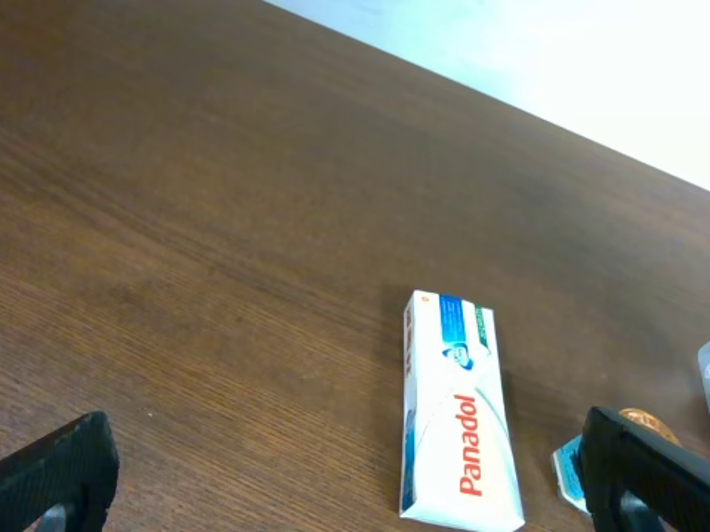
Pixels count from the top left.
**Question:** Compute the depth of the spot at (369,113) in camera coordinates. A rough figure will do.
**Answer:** about 18 inches

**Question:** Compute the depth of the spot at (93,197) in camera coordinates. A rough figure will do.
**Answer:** about 12 inches

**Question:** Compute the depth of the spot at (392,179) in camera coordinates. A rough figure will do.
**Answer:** about 16 inches

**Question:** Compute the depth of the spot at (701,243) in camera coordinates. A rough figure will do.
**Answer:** about 19 inches

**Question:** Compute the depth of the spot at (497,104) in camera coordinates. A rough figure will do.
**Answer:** about 22 inches

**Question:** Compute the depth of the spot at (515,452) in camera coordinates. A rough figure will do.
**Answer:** about 10 inches

